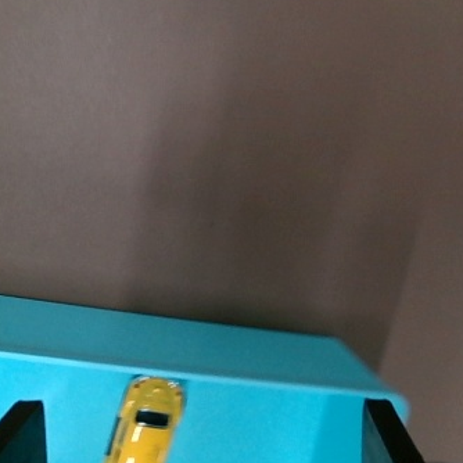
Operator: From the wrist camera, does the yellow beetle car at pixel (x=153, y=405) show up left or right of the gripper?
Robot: Easy: left.
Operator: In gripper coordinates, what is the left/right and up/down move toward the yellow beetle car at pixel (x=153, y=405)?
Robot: Shift 0.054 m to the left and 0.106 m down.
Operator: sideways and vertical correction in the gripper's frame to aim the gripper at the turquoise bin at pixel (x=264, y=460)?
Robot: In gripper coordinates, pointing the fingers straight at the turquoise bin at pixel (x=264, y=460) calls for a shift of 0.031 m to the right and 0.178 m down.
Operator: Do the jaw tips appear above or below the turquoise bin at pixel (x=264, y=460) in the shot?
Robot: In the shot, the jaw tips are above the turquoise bin at pixel (x=264, y=460).
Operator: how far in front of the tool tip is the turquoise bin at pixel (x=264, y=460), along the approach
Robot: 0.275 m ahead.
